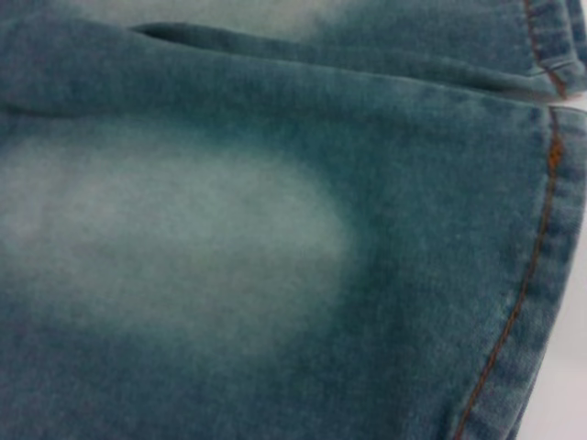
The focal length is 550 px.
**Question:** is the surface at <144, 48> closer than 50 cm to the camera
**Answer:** Yes.

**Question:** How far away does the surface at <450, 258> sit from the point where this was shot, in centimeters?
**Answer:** 21.6

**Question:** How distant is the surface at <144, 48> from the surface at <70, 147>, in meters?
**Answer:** 0.058

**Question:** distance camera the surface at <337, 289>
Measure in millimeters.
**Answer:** 219

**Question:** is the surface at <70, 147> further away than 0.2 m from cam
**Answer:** Yes.

